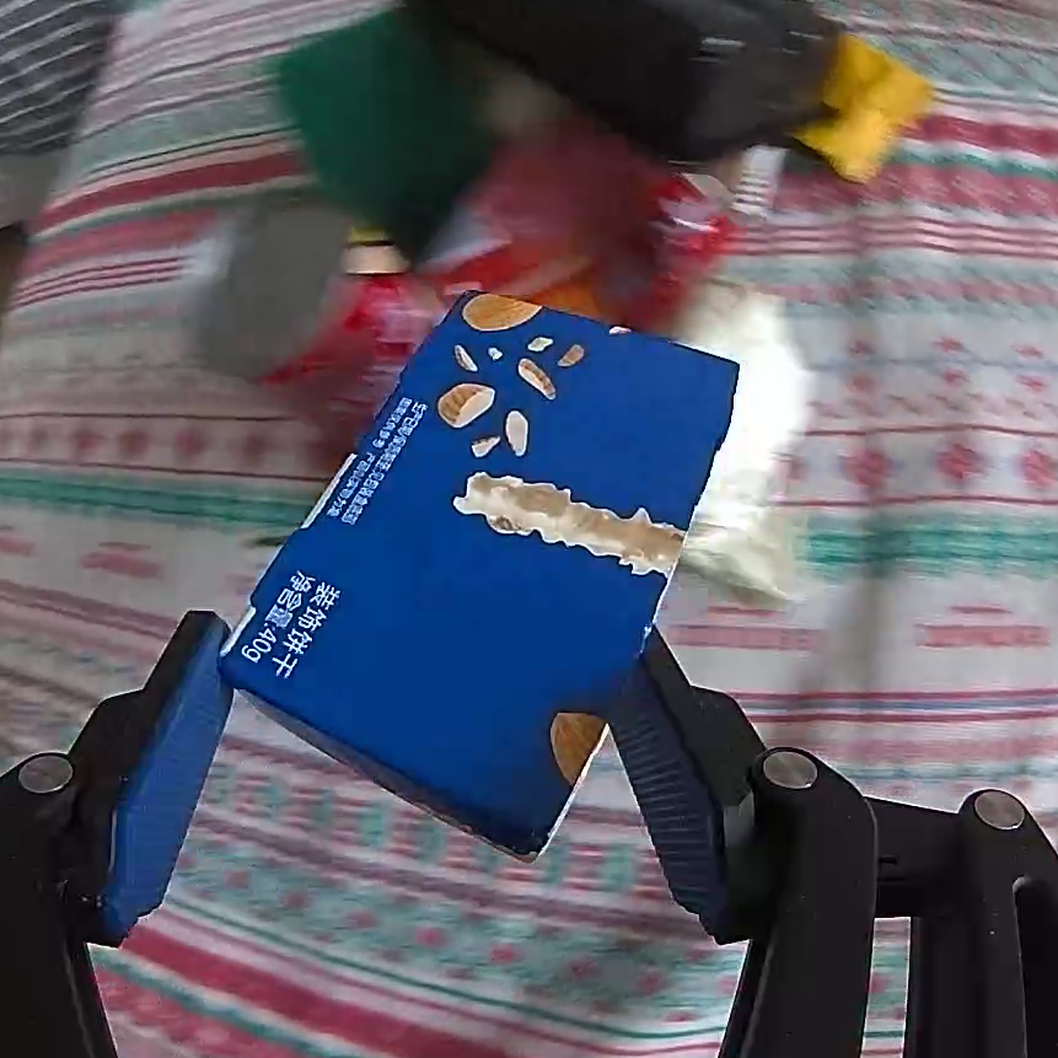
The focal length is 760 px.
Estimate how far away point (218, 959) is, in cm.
20.0
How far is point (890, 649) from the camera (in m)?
0.169
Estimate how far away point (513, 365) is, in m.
0.130
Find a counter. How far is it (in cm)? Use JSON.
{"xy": [1027, 428], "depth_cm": 17.2}
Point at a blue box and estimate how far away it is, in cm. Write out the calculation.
Location: (485, 551)
Edges: (341, 468), (653, 624)
Size in the image = sqrt((653 - 341)^2 + (624 - 468)^2) = 349 px
True size: about 5.5 cm
Distance = focal length * true size / size in the image = 760 * 5.5 / 349 = 12.0 cm
